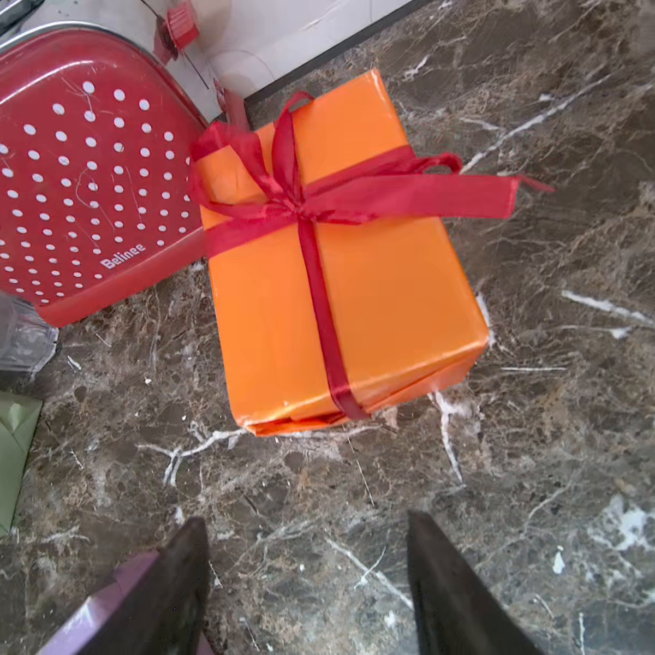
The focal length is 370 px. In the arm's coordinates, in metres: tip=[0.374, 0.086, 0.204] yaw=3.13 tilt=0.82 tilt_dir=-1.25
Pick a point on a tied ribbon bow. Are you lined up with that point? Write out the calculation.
Tied ribbon bow: at (295, 198)
Where the gripper would land if lowered vertically: (395, 478)
Offset right in the picture ≈ -0.034 m
Offset up in the picture ≈ 0.151 m
Picture right, in the arm's axes = (cos(yaw), sin(yaw)) = (cos(3.13), sin(3.13)) = (-1.000, 0.012)
Picture up, in the arm's axes = (-sin(yaw), cos(yaw)) = (-0.012, -1.000)
Move = offset right * picture right + offset up * picture up = -0.034 * (-1.000, 0.012) + 0.151 * (-0.012, -1.000) = (0.032, -0.151) m
Goal = tip + move = (0.374, 0.086) + (0.032, -0.151) = (0.406, -0.065) m
Length of the move = sqrt(0.032^2 + (-0.151)^2) = 0.154 m
Lined up (within 0.02 m)? 0.154 >= 0.02, so no
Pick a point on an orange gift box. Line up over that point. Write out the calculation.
Orange gift box: at (381, 296)
Where the gripper would land if lowered vertically: (395, 478)
Offset right in the picture ≈ 0.012 m, after correcting for the viewing angle (in raw pixels, the point is left of the landing spot)
Offset up in the picture ≈ 0.091 m
Picture right, in the arm's axes = (cos(yaw), sin(yaw)) = (cos(3.13), sin(3.13)) = (-1.000, 0.012)
Picture up, in the arm's axes = (-sin(yaw), cos(yaw)) = (-0.012, -1.000)
Move = offset right * picture right + offset up * picture up = 0.012 * (-1.000, 0.012) + 0.091 * (-0.012, -1.000) = (-0.013, -0.091) m
Goal = tip + move = (0.374, 0.086) + (-0.013, -0.091) = (0.361, -0.005) m
Length of the move = sqrt((-0.013)^2 + (-0.091)^2) = 0.092 m
Lined up to begin with (within 0.02 m)? 0.092 >= 0.02, so no
